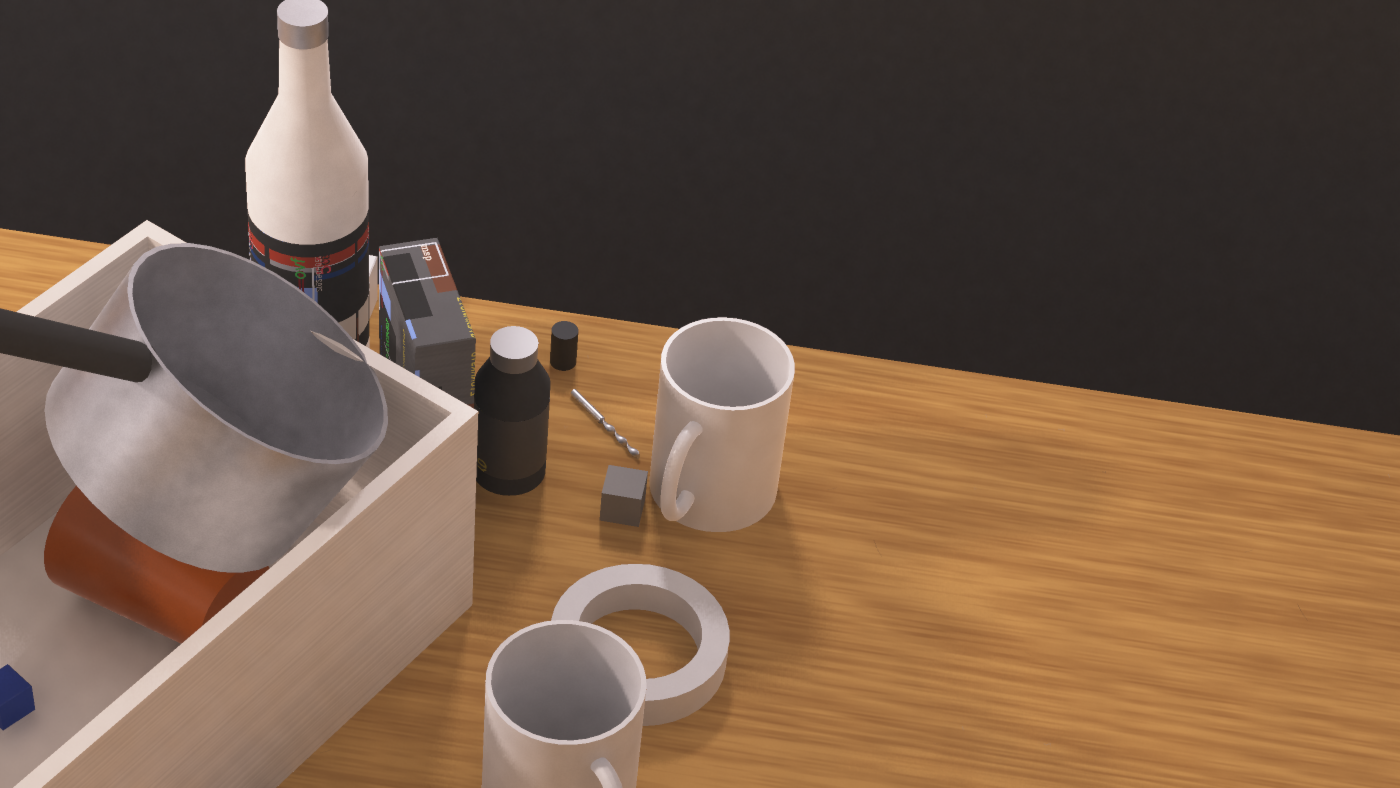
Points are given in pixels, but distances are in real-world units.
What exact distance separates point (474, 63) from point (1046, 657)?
677 mm

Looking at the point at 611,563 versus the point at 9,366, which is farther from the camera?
the point at 611,563

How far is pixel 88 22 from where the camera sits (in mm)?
2047

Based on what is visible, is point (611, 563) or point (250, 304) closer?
point (250, 304)

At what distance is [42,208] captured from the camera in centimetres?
218.6

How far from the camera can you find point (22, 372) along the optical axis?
1578mm

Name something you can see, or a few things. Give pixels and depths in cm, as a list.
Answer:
- bottle (311, 179): 162.7 cm
- pot (234, 371): 159.2 cm

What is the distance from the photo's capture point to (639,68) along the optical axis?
200.8cm

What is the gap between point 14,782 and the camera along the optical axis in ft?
5.006

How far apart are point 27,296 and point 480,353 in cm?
31.3

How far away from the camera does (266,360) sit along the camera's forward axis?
5.204 ft

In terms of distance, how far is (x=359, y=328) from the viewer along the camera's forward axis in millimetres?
1733

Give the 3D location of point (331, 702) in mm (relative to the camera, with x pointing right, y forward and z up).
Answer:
(-215, 1551, -180)

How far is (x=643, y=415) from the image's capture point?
1.786 metres

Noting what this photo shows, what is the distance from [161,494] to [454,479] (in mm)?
183

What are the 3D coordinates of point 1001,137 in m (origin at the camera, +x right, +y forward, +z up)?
(0.228, 2.009, 0.194)

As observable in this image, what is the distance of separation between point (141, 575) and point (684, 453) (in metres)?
0.335

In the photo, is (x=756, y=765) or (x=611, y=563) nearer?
(x=756, y=765)
